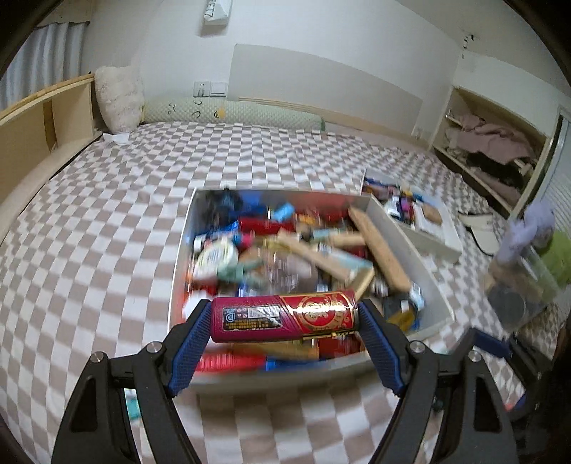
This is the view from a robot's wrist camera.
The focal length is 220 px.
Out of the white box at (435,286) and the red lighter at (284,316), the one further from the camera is the white box.
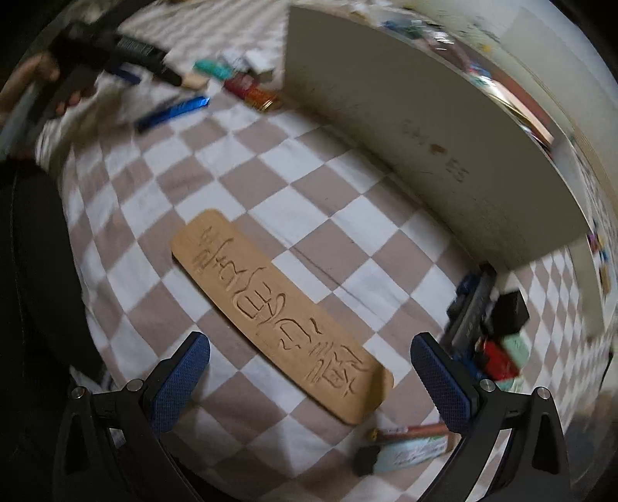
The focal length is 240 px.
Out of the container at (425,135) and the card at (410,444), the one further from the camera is the container.
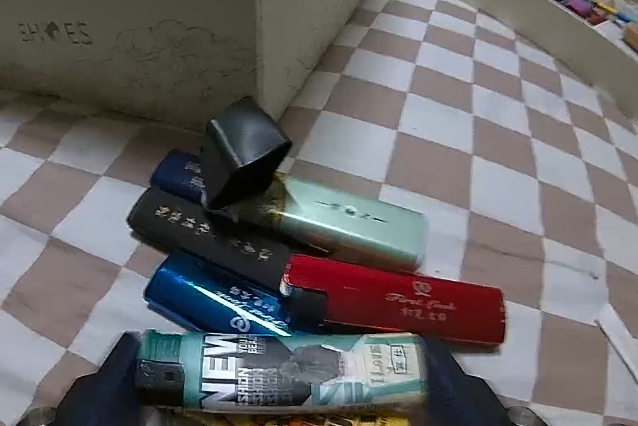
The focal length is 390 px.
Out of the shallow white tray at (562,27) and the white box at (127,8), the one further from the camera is the shallow white tray.
